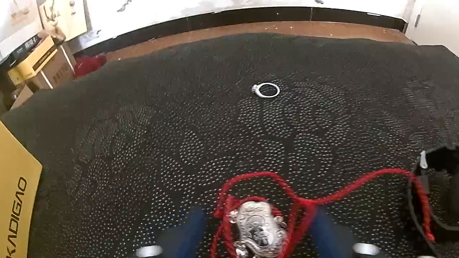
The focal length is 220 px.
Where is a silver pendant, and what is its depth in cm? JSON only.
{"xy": [263, 232], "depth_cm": 10.9}
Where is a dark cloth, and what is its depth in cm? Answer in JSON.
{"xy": [134, 142], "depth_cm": 15.7}
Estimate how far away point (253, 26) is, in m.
1.214
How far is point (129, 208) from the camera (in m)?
0.127
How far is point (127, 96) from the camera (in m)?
0.191
